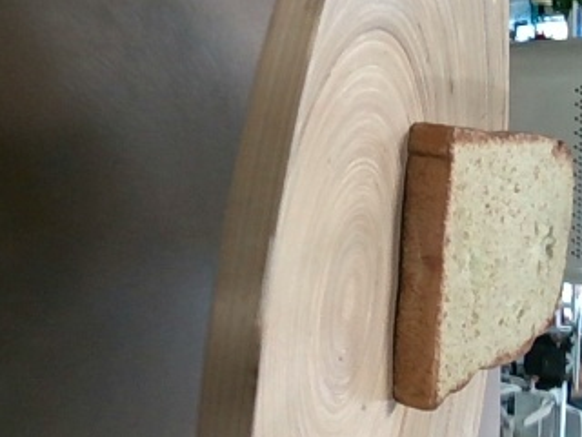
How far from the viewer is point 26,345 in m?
0.214

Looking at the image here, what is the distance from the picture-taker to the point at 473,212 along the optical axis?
28.9 centimetres

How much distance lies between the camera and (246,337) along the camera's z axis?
4.11 inches

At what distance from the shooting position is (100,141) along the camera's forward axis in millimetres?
246

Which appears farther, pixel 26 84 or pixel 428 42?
pixel 428 42

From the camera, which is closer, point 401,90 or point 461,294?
point 401,90

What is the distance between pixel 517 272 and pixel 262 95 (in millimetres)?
248

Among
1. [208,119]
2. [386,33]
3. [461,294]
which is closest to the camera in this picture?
[386,33]

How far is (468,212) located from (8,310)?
17.7 cm

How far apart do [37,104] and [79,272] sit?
0.057 m

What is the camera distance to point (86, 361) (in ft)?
0.789

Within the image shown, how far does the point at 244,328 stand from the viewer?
10.5 centimetres

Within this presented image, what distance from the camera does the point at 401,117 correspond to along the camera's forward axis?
0.264 meters

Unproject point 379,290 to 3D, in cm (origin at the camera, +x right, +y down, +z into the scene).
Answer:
(3.3, 2.7, 26.7)

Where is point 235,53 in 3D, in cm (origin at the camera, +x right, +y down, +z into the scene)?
(-2.7, -7.9, 33.7)

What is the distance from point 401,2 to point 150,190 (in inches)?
4.60

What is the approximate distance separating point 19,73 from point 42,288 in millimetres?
66

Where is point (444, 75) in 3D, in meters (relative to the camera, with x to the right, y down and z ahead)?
(0.062, -0.058, 0.288)

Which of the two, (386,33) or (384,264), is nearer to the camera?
(386,33)

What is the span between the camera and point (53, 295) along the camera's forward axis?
0.736 feet

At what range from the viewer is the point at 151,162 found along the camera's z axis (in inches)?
10.86

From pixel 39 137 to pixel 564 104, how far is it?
0.577 m

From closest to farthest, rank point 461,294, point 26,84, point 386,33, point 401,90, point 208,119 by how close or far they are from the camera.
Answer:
point 26,84 < point 386,33 < point 401,90 < point 461,294 < point 208,119
